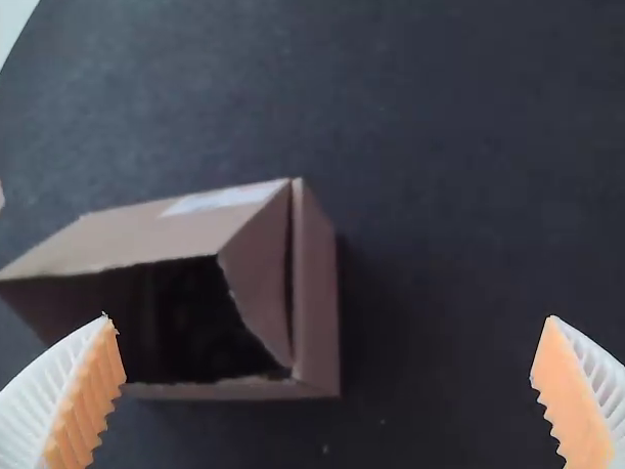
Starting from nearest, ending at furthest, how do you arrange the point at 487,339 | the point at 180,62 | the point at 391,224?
the point at 487,339
the point at 391,224
the point at 180,62

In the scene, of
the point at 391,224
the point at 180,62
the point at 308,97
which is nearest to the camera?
the point at 391,224

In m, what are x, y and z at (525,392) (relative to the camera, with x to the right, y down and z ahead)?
(0.142, 0.105, 0.340)

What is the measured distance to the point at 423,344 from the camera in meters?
0.37

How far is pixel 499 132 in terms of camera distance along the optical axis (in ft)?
1.37

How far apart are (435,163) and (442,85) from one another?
0.08m

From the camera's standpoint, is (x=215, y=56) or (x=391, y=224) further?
(x=215, y=56)

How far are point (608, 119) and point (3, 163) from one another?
25.70 inches

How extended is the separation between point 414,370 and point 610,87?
290 millimetres

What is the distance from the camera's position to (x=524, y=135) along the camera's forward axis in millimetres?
411

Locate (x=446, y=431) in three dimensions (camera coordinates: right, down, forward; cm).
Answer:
(8.9, 13.1, 34.6)

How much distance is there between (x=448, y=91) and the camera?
44.5 centimetres

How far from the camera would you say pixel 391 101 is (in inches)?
17.99

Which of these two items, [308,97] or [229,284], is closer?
[229,284]

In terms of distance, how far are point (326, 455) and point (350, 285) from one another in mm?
124

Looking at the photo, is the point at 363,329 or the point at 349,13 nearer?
the point at 363,329

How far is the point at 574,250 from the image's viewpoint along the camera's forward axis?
1.202ft

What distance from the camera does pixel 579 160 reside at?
39.0cm

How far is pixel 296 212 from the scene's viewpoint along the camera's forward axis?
0.34 m

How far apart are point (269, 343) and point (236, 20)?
393 mm

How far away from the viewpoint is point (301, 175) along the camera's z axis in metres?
0.45

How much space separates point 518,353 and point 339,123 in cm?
23.6

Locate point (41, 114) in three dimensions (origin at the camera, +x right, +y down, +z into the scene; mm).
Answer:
(-331, -149, 597)
